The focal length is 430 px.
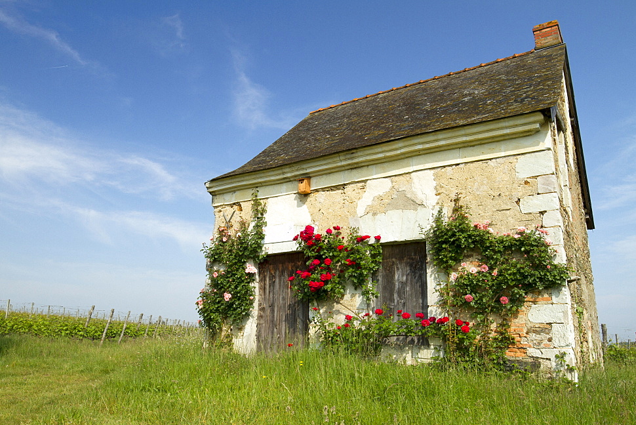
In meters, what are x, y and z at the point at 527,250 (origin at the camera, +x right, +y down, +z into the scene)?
(2.51, 0.46, 5.18)

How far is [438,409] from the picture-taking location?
3.60m

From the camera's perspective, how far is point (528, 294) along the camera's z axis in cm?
511

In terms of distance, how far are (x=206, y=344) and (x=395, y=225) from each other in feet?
12.4

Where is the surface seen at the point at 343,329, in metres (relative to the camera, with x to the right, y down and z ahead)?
(0.36, 1.65, 6.09)

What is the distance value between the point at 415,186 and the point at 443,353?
229cm

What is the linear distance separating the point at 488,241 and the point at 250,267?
3866 mm

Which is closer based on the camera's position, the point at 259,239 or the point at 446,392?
the point at 446,392

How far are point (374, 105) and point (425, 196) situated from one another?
3553 mm

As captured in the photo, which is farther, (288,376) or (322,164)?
(322,164)

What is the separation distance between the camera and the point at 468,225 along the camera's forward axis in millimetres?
5557

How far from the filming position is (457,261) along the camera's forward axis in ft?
18.3

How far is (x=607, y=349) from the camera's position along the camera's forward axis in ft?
35.3

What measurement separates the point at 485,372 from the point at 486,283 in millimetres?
1045

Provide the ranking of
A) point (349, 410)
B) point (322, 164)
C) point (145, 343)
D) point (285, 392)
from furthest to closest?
point (145, 343)
point (322, 164)
point (285, 392)
point (349, 410)

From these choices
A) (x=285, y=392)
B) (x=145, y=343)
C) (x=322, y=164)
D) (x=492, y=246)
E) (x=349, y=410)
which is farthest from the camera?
(x=145, y=343)

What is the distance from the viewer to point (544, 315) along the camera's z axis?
4.95 m

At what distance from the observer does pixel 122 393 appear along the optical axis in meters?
4.96

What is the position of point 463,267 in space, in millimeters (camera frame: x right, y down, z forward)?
(1848, 697, 5497)

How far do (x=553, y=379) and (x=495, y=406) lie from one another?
1.47 metres

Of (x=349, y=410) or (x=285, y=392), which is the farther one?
(x=285, y=392)

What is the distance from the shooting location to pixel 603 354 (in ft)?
29.7

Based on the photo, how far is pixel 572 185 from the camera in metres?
7.44
